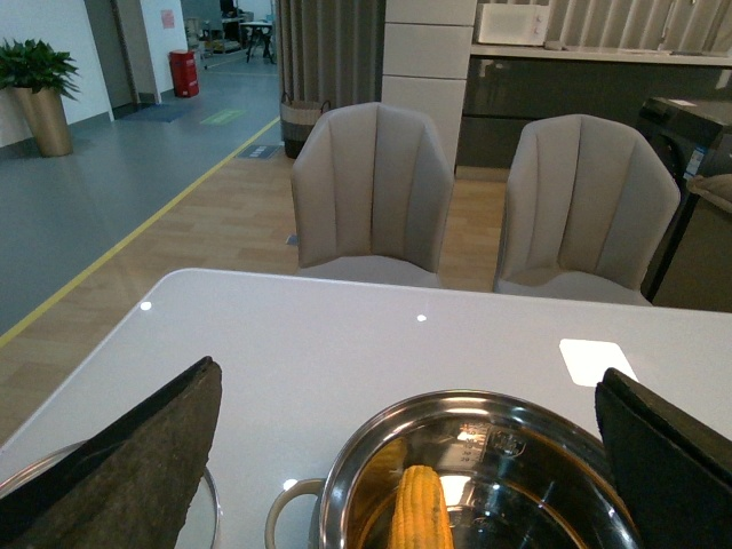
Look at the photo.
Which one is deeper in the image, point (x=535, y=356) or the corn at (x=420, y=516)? The farther one is point (x=535, y=356).
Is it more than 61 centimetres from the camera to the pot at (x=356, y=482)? no
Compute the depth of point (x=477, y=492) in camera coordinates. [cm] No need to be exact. I'd say 40 centimetres.
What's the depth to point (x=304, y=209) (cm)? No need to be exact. It's about 138 centimetres away.
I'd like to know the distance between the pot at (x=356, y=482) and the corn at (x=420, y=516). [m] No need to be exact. Roughly 0.06 metres.
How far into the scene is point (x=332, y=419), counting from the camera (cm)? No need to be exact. I'd say 55 centimetres.
